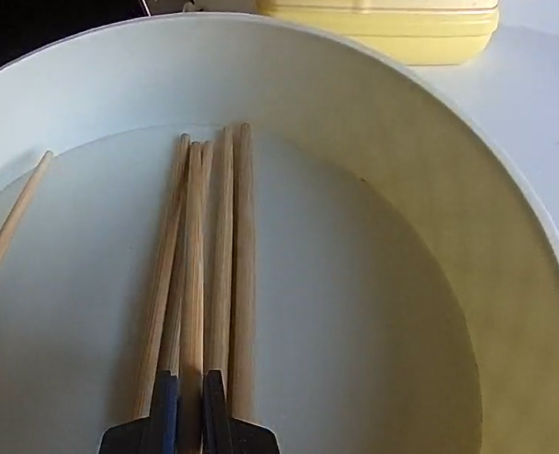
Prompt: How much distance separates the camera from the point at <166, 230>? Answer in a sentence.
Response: The point at <166, 230> sits 7.3 inches from the camera.

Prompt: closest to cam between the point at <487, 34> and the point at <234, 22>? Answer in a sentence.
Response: Of the point at <487, 34> and the point at <234, 22>, the camera is closer to the point at <234, 22>.

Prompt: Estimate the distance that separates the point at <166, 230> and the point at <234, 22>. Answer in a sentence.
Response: The point at <166, 230> and the point at <234, 22> sit about 3.4 inches from each other.

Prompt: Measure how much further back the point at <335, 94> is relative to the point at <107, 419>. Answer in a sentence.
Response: Subtracting the depth of the point at <107, 419> from that of the point at <335, 94> gives 1.0 inches.

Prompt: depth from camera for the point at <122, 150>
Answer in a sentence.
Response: As far as I can tell, the point at <122, 150> is 8.5 inches from the camera.

